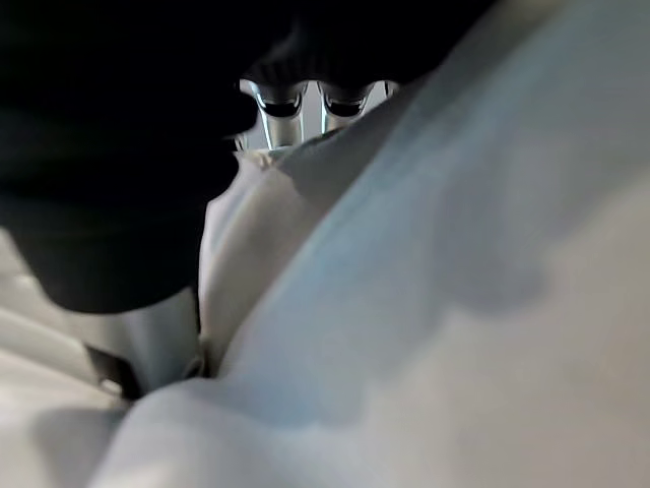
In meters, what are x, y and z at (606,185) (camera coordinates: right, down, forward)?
(0.079, -0.019, 0.082)

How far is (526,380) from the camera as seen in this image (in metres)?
0.079

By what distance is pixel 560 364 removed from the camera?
0.202ft

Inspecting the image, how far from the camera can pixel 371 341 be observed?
5.7 cm

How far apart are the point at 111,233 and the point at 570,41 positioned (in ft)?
0.281

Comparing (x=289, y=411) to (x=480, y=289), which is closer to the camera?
(x=289, y=411)

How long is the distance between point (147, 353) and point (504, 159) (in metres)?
0.116

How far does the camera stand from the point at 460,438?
0.070m

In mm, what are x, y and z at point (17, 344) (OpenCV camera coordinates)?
(-85, 25, 87)

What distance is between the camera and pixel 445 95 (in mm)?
110

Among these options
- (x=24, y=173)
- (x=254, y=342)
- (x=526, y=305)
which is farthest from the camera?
(x=526, y=305)

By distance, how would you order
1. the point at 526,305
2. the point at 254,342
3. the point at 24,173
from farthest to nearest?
the point at 526,305 > the point at 254,342 > the point at 24,173

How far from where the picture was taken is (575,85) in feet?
0.303

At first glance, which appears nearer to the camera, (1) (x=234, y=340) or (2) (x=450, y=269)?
(1) (x=234, y=340)

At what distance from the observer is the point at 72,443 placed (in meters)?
0.060

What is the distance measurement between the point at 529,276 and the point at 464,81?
7.0cm

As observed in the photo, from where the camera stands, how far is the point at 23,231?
0.278 ft

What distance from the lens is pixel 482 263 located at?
98 mm

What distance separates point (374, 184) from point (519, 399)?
2.45 inches

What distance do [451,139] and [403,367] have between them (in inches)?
3.08

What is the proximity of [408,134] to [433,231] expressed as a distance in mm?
27

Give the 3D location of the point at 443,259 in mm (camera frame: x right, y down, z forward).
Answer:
(31, 1, 74)

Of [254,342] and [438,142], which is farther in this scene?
[438,142]
